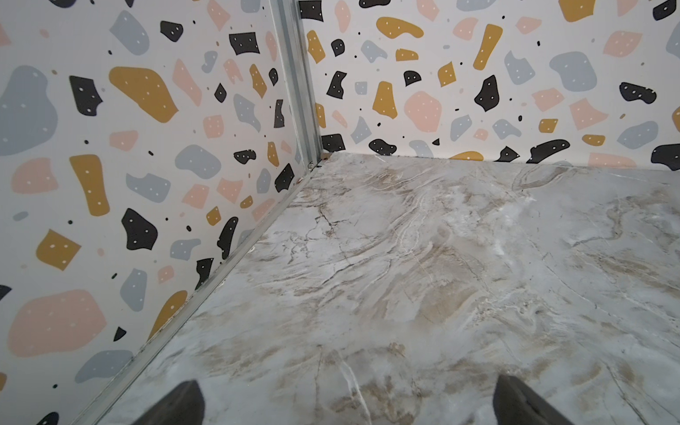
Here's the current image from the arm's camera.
The point at (166, 319) sits 0.34 meters from the camera.
The straight-line distance between the point at (166, 319) and the point at (243, 44) is 0.34 meters.
The distance from the camera to the point at (243, 44) is 0.41 meters.
Relative to the camera, the point at (618, 276) sits at a depth of 0.24 meters.
